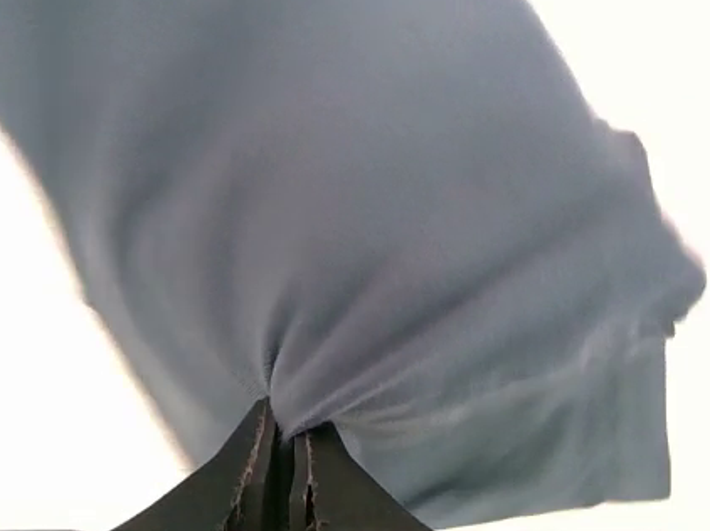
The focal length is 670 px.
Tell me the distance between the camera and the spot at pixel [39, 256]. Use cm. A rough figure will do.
~29 centimeters

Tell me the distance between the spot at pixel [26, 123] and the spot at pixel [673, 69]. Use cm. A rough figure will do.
~25 centimeters

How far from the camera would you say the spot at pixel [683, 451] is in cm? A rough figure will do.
~27 centimeters

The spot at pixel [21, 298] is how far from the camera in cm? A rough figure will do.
~30 centimeters

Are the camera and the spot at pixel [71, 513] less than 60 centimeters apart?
yes

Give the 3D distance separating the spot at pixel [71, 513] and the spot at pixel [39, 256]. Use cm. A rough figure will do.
~13 centimeters

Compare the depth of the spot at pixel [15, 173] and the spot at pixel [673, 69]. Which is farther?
the spot at pixel [15, 173]

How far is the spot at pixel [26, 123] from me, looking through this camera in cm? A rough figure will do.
~27 centimeters

